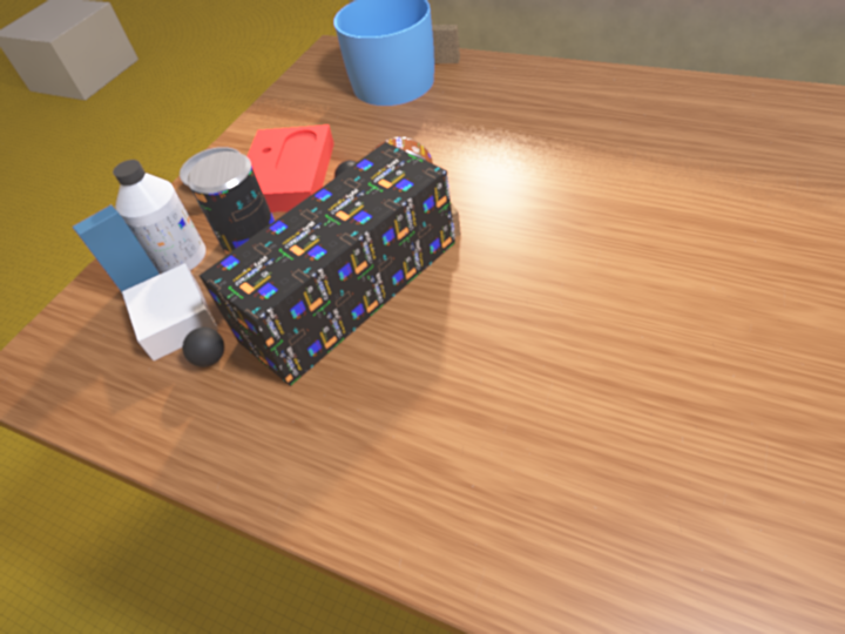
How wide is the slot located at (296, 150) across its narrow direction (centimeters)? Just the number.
4.8
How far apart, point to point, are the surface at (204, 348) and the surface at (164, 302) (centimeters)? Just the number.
9.1
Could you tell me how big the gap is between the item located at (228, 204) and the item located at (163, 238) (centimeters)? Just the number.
2.1
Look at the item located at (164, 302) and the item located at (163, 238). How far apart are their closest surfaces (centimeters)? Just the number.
3.1
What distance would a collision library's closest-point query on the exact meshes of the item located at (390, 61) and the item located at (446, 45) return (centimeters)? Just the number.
0.8
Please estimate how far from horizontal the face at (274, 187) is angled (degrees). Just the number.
2
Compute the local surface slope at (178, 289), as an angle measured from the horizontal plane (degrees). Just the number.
0
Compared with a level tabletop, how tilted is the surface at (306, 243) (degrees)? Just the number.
0
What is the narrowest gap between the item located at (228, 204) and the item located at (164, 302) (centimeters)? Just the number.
5.2
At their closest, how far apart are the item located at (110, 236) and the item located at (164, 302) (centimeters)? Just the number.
2.2
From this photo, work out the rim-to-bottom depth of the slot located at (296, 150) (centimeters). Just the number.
0.5
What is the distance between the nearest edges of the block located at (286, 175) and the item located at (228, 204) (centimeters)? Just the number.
1.3
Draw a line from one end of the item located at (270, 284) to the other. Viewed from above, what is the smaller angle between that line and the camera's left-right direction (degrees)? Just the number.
47
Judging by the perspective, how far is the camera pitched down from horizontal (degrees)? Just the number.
50
